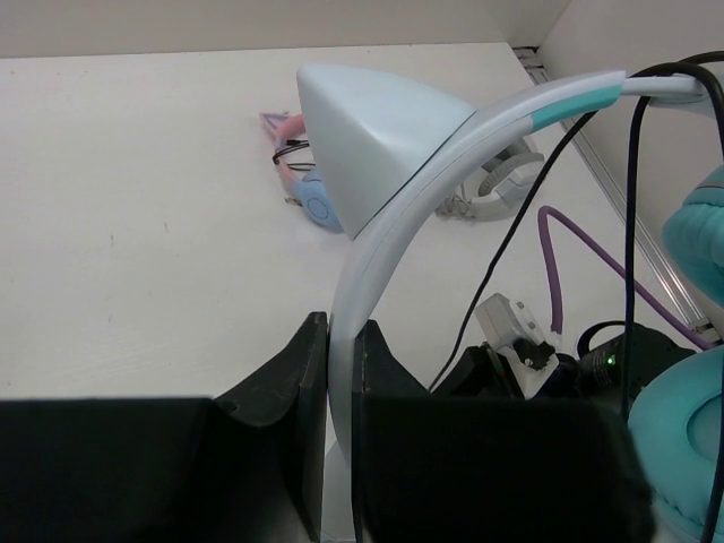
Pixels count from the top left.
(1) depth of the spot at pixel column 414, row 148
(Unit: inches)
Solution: 4.4in
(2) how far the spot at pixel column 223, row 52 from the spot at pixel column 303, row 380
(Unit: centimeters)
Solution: 76.3cm
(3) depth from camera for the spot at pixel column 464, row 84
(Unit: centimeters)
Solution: 82.6cm
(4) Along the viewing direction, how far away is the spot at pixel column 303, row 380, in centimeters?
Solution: 9.0cm
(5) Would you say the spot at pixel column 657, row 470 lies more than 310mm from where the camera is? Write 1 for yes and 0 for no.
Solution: 0
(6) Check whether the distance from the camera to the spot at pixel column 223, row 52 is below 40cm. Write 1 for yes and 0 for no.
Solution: 0
